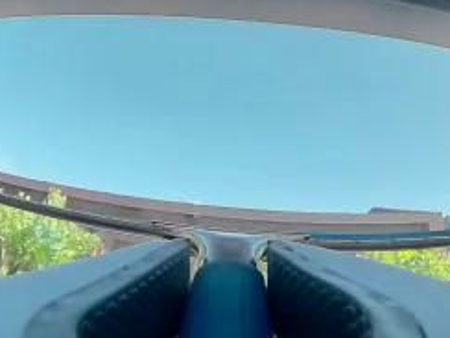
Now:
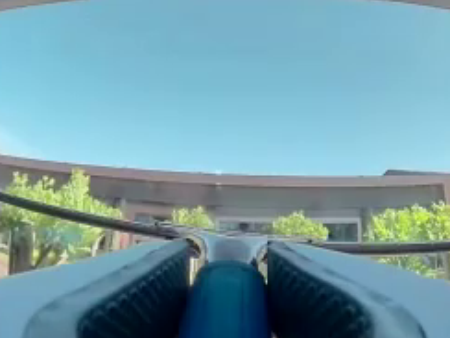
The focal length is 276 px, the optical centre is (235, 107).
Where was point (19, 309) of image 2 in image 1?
on the gripper
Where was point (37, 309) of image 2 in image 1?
on the gripper
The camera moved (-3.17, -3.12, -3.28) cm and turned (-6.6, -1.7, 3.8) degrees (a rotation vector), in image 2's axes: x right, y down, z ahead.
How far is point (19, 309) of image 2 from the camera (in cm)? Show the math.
Same point in image 1: it moves with the camera, so can't triangulate
Depth by eye ≈ 4.2 cm
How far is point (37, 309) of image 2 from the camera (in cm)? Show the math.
Same point in image 1: it moves with the camera, so can't triangulate
Depth by eye ≈ 4.4 cm
